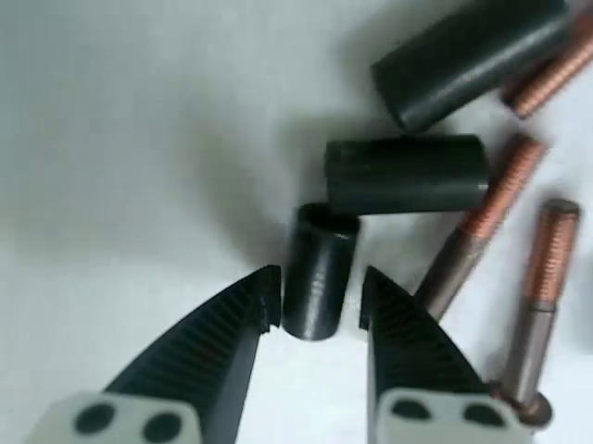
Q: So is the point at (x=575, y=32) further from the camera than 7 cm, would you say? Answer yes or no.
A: yes
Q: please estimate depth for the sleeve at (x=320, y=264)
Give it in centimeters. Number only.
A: 11.6
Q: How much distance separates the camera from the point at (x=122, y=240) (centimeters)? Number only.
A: 12.9
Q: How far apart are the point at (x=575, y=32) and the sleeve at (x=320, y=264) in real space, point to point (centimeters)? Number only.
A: 8.1
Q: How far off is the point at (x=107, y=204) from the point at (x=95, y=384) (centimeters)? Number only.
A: 7.7
